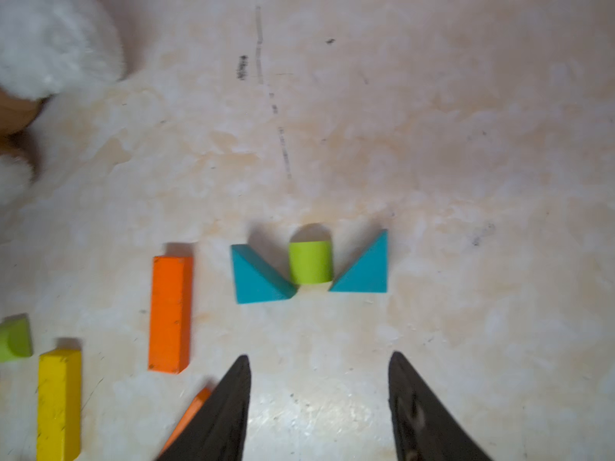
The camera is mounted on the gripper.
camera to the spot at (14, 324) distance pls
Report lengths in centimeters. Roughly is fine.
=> 25 cm.
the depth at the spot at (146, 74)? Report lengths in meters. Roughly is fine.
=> 0.25 m.
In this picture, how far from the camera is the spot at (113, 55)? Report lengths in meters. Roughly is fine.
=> 0.21 m.
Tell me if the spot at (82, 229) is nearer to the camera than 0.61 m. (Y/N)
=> Y.
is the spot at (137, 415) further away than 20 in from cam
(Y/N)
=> N.
